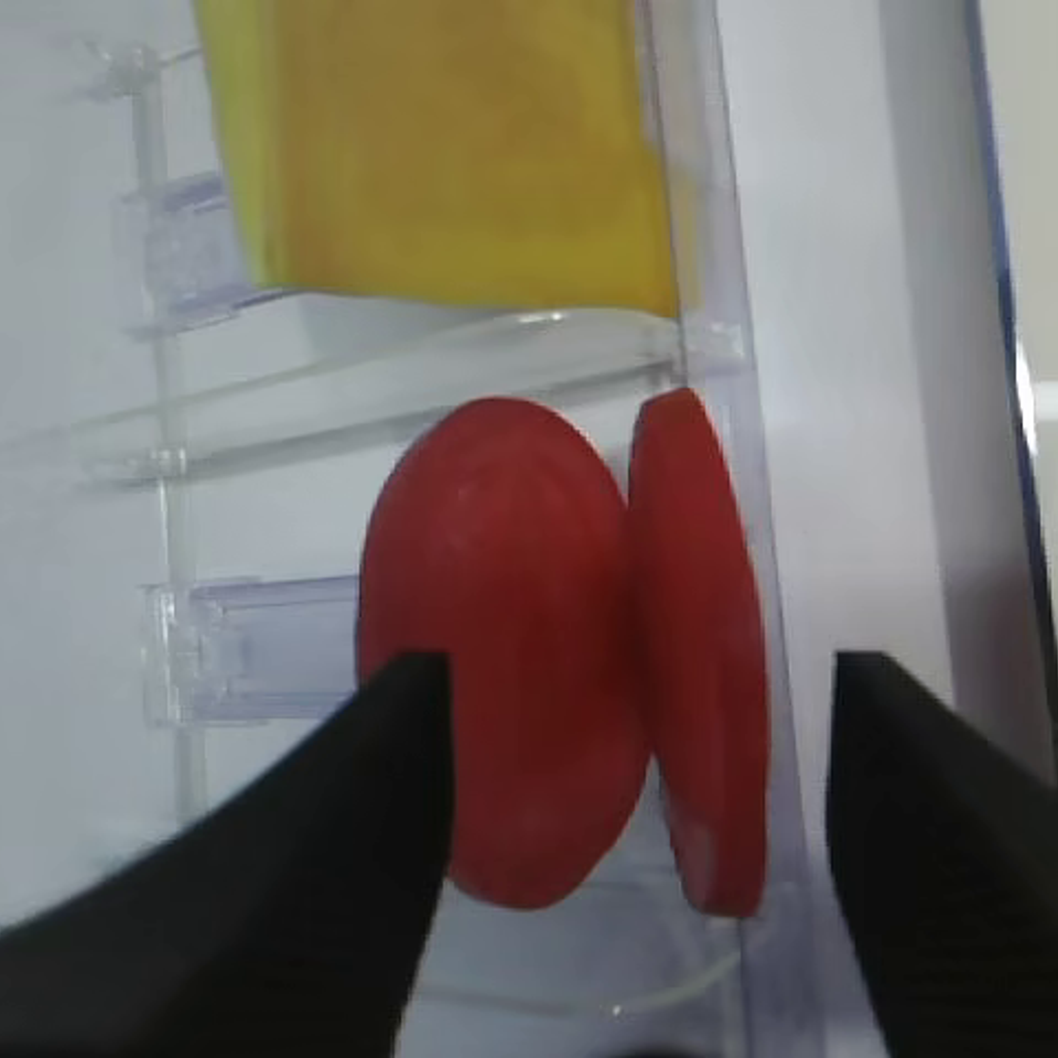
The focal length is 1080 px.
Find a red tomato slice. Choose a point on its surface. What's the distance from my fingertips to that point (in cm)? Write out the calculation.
Where the fingertips would meet: pixel (647, 728), depth: about 12.1 cm
Red tomato slice: pixel (494, 563), depth: about 18.0 cm
Ahead = object depth - fingertip depth = 18.0 - 12.1 = 5.9 cm
Right of the fingertips: about -2.5 cm
Down from the fingertips: about -1.4 cm
Straight-line distance = sqrt(ahead^2 + right^2 + down^2) = sqrt(5.9^2 + (-2.5)^2 + (-1.4)^2) = 6.6 cm
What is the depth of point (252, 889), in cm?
7.1
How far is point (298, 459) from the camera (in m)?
0.28
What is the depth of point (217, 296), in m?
0.30
